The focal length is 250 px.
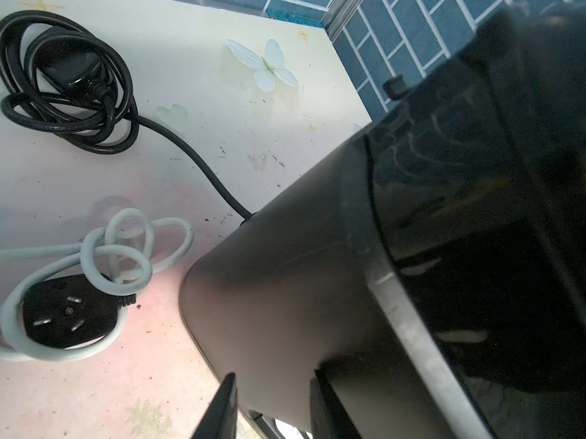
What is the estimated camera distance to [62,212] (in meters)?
0.17

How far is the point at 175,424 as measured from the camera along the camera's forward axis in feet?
0.56

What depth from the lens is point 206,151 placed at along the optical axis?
10.42 inches

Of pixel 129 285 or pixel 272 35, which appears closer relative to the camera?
pixel 129 285

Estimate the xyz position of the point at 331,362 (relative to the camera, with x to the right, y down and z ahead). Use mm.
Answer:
(12, 44, 80)

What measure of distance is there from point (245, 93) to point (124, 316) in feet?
0.92

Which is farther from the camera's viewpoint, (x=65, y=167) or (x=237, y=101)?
(x=237, y=101)

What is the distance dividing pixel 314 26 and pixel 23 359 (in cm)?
59.6

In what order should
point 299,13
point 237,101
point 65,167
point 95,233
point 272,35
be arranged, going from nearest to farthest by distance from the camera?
point 95,233
point 65,167
point 237,101
point 272,35
point 299,13

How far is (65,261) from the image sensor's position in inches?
5.90

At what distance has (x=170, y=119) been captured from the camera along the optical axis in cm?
25.2

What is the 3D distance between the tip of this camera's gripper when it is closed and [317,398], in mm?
21

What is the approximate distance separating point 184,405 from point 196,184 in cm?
18.2

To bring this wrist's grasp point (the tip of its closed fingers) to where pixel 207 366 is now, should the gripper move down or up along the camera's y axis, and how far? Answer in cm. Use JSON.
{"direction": "down", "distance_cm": 6.0}

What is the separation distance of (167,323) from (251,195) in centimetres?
14.8

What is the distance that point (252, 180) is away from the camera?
0.944ft

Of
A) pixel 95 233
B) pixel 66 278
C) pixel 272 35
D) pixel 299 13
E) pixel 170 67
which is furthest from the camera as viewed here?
pixel 299 13

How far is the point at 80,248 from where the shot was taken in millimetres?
159

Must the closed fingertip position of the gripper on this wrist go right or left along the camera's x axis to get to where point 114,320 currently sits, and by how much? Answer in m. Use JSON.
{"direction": "left", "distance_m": 0.113}

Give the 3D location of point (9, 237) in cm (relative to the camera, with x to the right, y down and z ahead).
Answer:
(-19.3, 1.1, 15.1)

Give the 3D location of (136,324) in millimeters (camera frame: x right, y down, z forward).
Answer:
(-122, 77, 178)

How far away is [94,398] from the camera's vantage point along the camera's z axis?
0.15 meters

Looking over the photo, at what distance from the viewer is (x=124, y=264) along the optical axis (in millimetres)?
181

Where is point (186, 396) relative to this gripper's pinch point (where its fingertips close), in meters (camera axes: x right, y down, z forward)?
(-0.077, 0.075, 0.089)

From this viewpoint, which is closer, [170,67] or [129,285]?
[129,285]

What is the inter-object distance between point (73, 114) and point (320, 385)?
0.27 m

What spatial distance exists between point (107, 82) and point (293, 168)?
0.686ft
